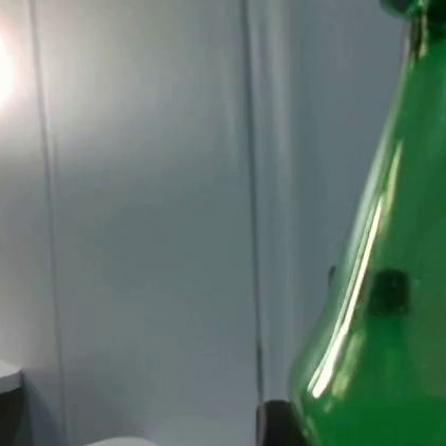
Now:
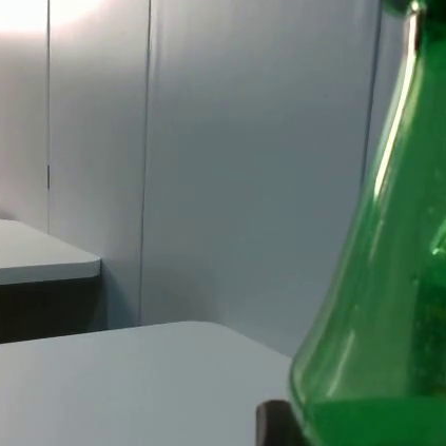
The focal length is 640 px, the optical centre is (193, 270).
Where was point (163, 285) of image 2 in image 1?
[86, 396]
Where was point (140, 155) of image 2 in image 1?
[51, 267]
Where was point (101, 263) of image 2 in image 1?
[21, 374]
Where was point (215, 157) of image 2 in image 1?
[124, 273]
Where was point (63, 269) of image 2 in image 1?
out of view
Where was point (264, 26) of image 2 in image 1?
[155, 156]
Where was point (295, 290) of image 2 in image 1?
[212, 405]
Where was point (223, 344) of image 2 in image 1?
out of view
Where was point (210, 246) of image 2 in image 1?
[127, 359]
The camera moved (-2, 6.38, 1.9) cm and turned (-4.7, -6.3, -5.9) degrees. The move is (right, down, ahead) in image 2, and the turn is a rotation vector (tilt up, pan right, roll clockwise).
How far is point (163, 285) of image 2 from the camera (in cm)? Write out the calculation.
Same point in image 1: (86, 396)
Lens distortion: small
Corrected for the turn = (86, 396) rotated by (4.7, 6.3, 5.9) degrees = (149, 333)
Parallax in y = 333 - 285 = 48 px
Pixels from centre = 333 - 270 = 63 px
Depth = (focal length * move down - pixels from centre * move ahead) / parallax = (640 * 6.38 - 63 * 1.9) / 48 = (4083.2 - 119.7) / 48 = 3963.5 / 48 = 82.6 cm
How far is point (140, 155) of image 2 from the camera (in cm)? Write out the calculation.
Same point in image 1: (51, 267)
Lens distortion: small
Corrected for the turn = (51, 267) rotated by (4.7, 6.3, 5.9) degrees = (127, 204)
Parallax in y = 204 - 155 = 49 px
Pixels from centre = 204 - 270 = -66 px
Depth = (focal length * move down - pixels from centre * move ahead) / parallax = (640 * 6.38 - (-66) * 1.9) / 49 = (4083.2 - (-125.4)) / 49 = 4208.6 / 49 = 85.9 cm
